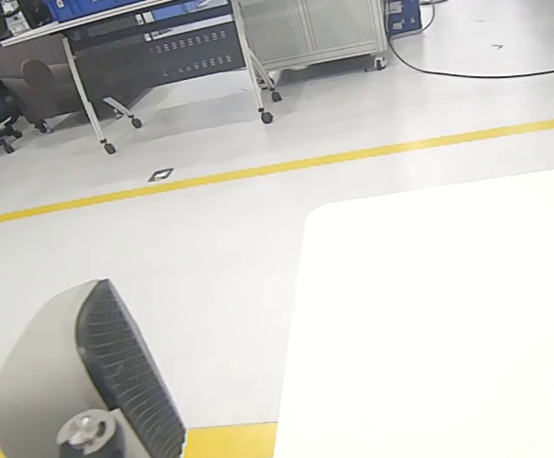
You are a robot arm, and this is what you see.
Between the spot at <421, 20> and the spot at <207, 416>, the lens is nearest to the spot at <207, 416>.
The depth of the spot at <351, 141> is 2.4m.
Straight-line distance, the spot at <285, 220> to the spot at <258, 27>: 1.8m.
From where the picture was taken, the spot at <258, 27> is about 3.2m away.
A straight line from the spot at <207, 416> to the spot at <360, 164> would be 1.4m long.
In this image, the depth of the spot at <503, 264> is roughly 0.4m.
